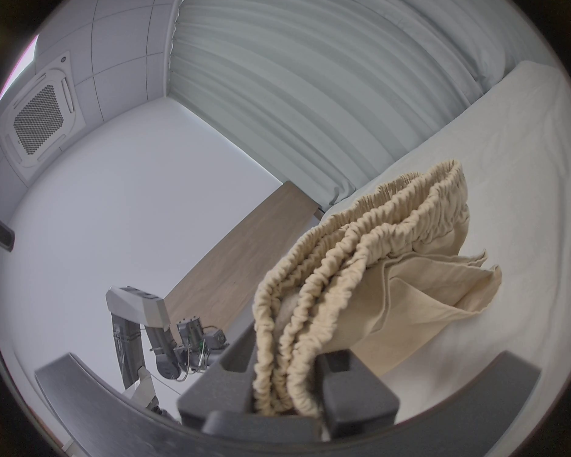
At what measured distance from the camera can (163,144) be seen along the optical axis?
1.156 metres

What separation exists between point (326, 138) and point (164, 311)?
4.208 ft

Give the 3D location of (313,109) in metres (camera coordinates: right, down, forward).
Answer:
(0.191, -0.807, 0.915)

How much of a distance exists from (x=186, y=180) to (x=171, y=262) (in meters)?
0.667

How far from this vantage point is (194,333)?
0.885ft

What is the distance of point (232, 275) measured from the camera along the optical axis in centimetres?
94.9

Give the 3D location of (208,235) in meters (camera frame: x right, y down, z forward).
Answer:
(-0.536, 0.049, 1.041)

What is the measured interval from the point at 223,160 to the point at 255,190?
429 millimetres

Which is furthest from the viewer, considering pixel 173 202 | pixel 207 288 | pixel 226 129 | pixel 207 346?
pixel 226 129

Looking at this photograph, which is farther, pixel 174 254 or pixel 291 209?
pixel 291 209

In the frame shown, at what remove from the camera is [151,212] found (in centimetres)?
92.8

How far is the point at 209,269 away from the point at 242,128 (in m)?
1.235

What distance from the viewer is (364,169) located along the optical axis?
1.050 m

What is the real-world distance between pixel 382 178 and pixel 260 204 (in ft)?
2.947

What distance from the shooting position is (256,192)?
1339 mm

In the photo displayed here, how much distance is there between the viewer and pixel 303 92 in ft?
2.844

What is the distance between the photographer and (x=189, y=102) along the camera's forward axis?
1297 mm

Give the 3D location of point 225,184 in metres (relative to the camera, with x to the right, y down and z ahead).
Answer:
(-0.502, -0.372, 1.255)

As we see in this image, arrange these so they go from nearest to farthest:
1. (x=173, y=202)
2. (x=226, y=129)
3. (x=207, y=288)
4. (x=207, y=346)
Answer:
(x=207, y=346)
(x=207, y=288)
(x=173, y=202)
(x=226, y=129)

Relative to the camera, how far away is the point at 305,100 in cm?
89.9

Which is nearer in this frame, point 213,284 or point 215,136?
point 213,284

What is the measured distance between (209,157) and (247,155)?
0.374 m

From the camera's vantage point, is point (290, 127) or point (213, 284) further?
point (290, 127)
